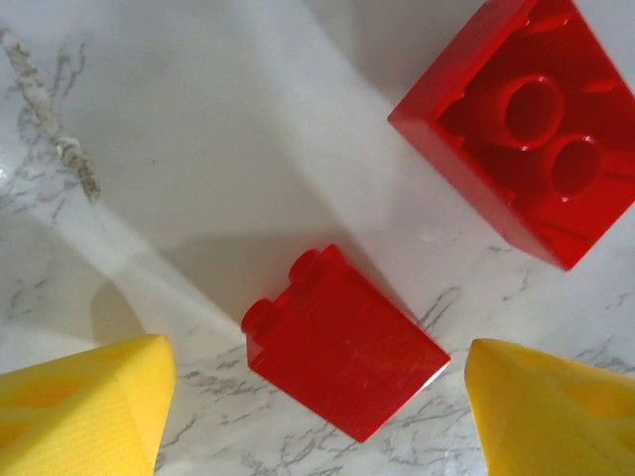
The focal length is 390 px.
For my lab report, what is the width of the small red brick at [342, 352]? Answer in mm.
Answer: 41 mm.
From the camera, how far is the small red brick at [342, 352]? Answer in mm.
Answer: 87 mm.
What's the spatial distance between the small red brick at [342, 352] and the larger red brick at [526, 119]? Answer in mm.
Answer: 61 mm.
